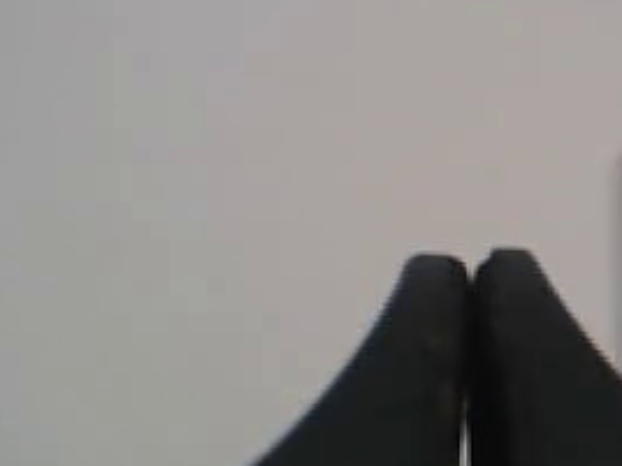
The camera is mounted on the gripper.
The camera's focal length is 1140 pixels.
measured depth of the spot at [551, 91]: 19 inches.
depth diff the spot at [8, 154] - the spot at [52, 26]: -3 inches.
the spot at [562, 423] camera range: 3 inches.
